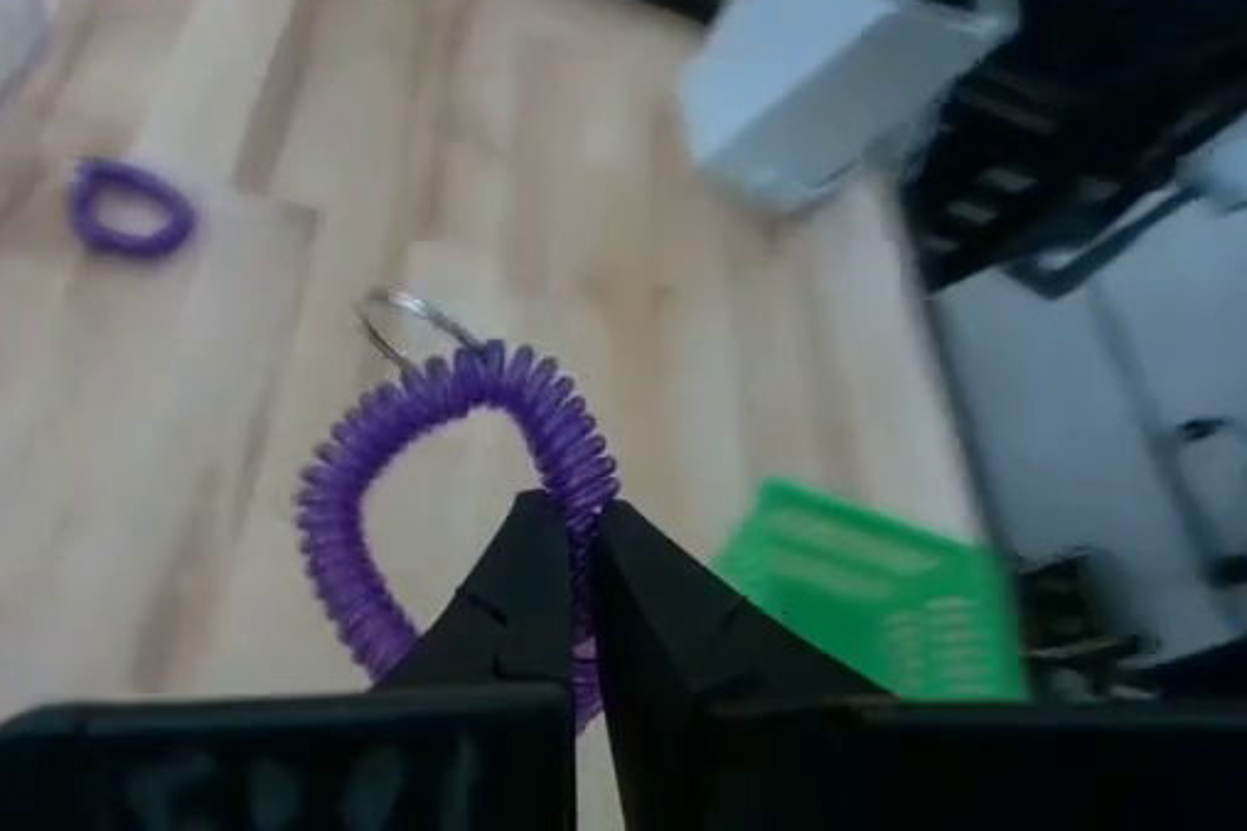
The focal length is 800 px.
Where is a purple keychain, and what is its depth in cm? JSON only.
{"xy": [104, 175], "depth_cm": 36.1}
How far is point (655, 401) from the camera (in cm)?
39.5
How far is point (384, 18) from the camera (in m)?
0.481
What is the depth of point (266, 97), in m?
0.418
